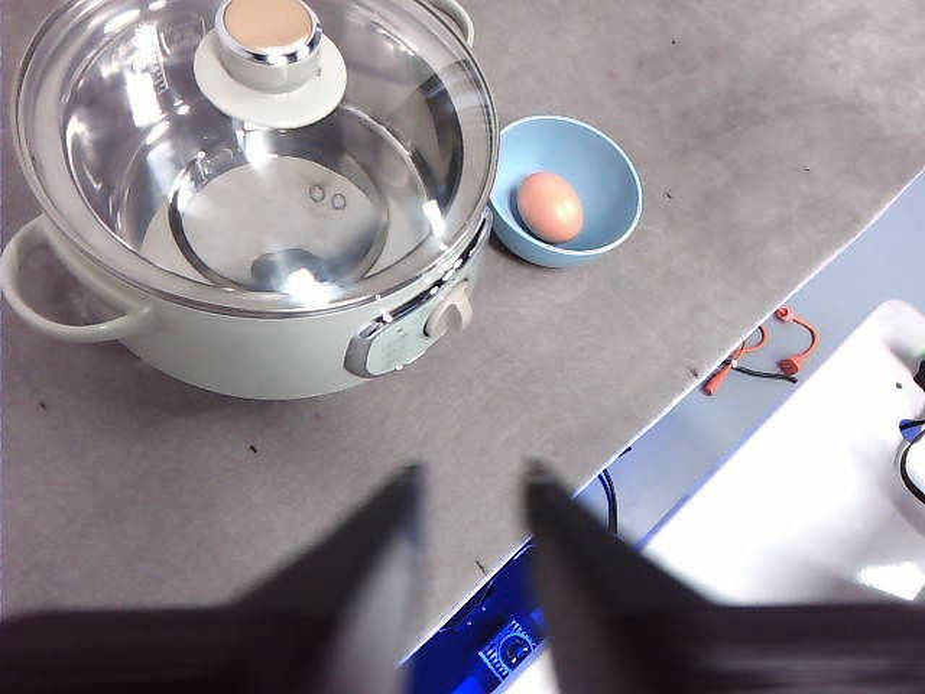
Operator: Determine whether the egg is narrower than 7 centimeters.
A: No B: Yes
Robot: B
